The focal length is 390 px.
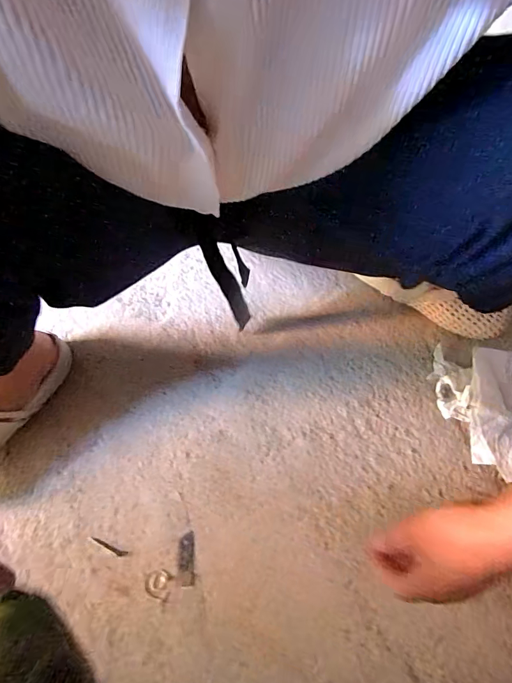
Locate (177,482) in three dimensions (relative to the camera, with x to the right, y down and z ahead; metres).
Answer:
(-0.098, 0.176, 0.489)

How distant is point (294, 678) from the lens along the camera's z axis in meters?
0.407

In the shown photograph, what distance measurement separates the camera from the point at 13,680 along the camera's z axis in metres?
0.185

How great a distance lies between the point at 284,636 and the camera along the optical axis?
1.390 ft

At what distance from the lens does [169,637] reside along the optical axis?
420 mm

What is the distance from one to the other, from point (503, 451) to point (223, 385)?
1.234 ft

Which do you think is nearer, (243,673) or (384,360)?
(243,673)

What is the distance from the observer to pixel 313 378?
0.556 m

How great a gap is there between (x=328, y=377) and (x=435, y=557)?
0.927ft

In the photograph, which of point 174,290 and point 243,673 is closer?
point 243,673

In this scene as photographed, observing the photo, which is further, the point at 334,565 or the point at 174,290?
the point at 174,290

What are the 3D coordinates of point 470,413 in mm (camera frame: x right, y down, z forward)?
(283, 95, 517)

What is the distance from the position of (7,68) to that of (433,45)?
0.169 meters

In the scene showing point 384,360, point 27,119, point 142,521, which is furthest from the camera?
point 384,360

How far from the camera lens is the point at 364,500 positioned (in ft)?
1.589

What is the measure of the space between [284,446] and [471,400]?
244 mm

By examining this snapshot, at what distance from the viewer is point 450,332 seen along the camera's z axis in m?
0.578

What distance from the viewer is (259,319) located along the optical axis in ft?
1.980

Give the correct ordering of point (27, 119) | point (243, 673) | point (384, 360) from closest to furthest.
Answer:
point (27, 119) → point (243, 673) → point (384, 360)

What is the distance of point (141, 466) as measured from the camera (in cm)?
49.9

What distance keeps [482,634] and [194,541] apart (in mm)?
332

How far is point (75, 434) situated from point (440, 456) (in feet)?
1.579

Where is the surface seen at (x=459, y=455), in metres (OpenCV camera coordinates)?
(0.267, 0.150, 0.515)
